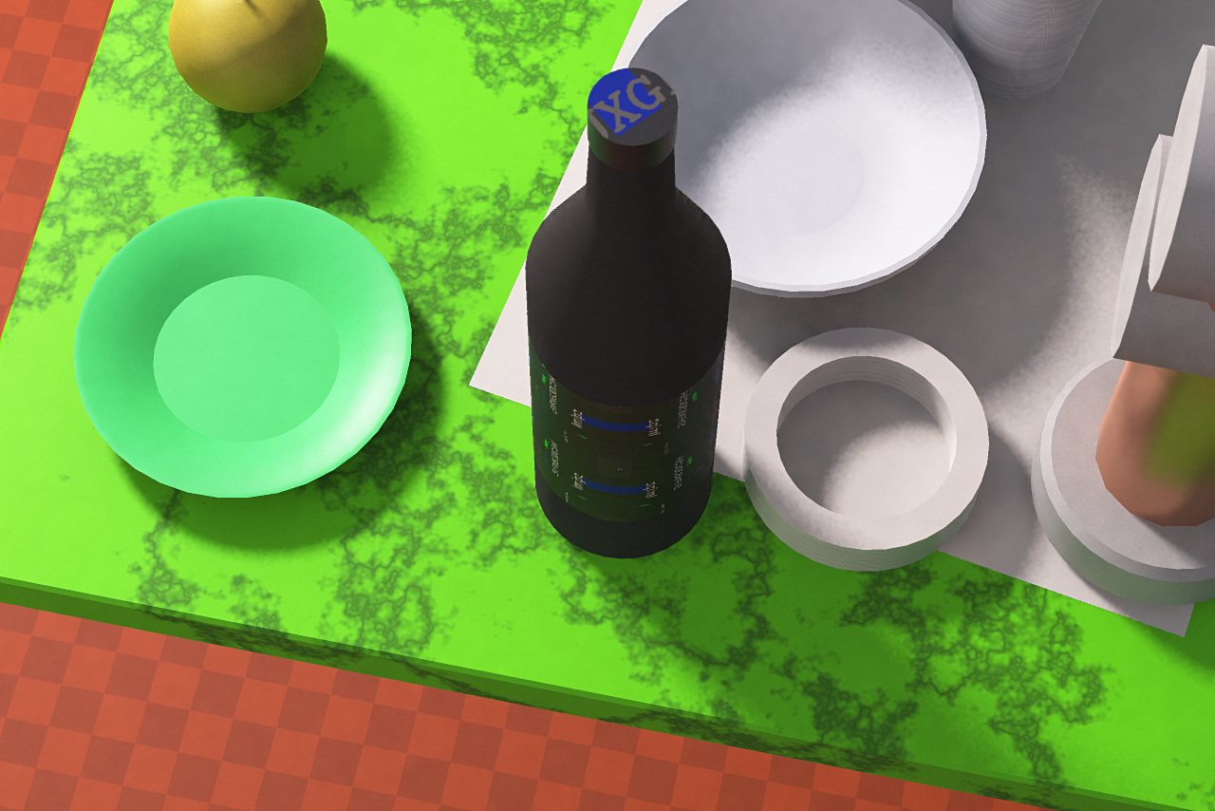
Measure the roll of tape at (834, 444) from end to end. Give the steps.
True span: about 10.3 cm
Edge pixels: (743, 432), (986, 466)
Span in the image = sqrt((986 - 743)^2 + (466 - 432)^2) = 245 px
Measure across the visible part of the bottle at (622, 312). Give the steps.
True span: about 7.3 cm
Edge pixels: (527, 312), (727, 312)
Span in the image = 727 - 527 = 200 px
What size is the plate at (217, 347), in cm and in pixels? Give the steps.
True span: about 14.5 cm
Edge pixels: (74, 347), (410, 347)
Span in the image = 410 - 74 = 336 px
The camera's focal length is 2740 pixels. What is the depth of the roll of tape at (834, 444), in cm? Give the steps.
Distance from the camera = focal length * true span / span in the image = 2740 * 10.3 / 245 = 115.2 cm
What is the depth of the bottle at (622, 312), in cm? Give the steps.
Distance from the camera = focal length * true span / span in the image = 2740 * 7.3 / 200 = 100.0 cm
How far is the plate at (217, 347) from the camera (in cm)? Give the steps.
Distance from the camera = focal length * true span / span in the image = 2740 * 14.5 / 336 = 118.2 cm
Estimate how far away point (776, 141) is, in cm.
124.1
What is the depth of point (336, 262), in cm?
120.4
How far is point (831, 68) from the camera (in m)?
1.252
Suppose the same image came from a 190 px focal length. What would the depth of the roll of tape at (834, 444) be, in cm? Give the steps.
Distance from the camera = focal length * true span / span in the image = 190 * 10.3 / 245 = 8.0 cm
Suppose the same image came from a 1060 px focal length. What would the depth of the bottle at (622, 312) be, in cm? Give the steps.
Distance from the camera = focal length * true span / span in the image = 1060 * 7.3 / 200 = 38.7 cm
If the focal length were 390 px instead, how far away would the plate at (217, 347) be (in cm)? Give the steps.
Distance from the camera = focal length * true span / span in the image = 390 * 14.5 / 336 = 16.8 cm
